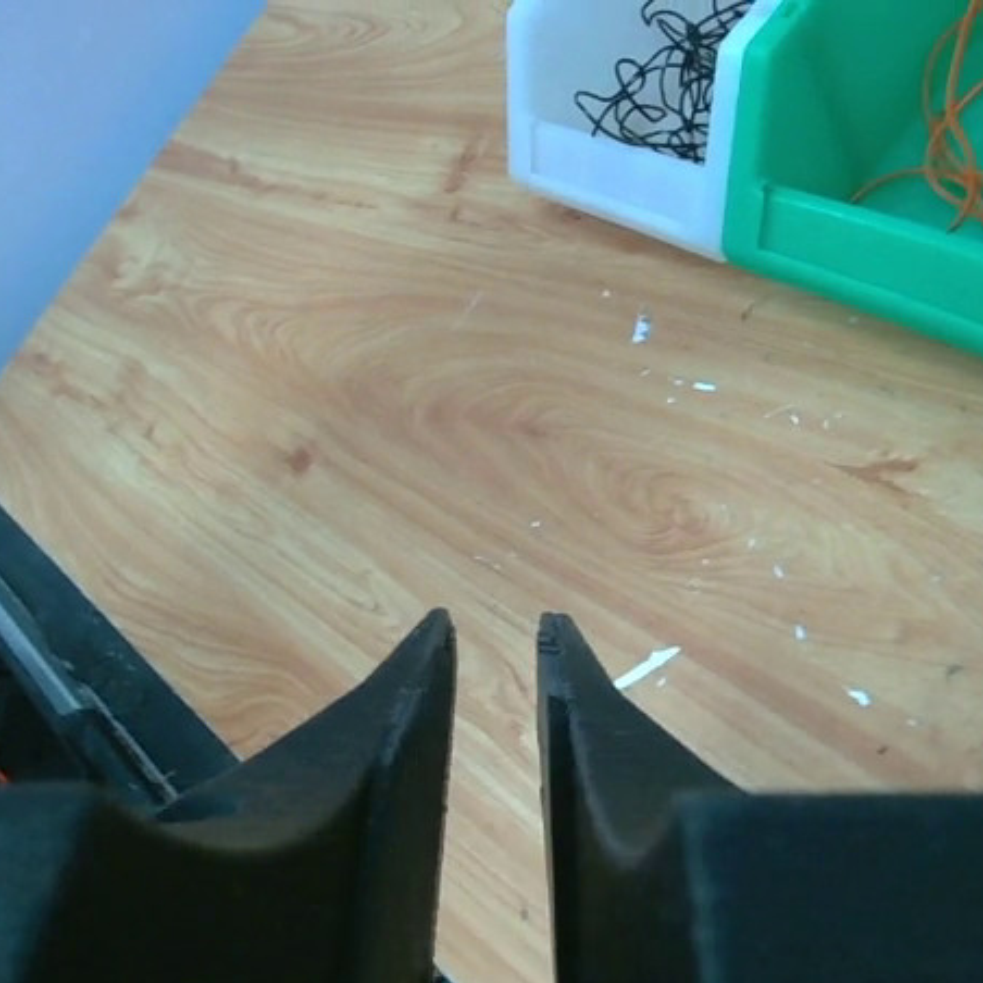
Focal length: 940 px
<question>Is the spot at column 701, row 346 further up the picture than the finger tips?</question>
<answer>Yes.</answer>
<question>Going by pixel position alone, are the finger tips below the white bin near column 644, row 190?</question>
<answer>Yes.</answer>
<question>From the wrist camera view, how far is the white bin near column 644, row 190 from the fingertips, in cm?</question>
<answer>23.8cm.</answer>
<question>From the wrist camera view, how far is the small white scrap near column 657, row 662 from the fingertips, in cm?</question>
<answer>15.9cm.</answer>
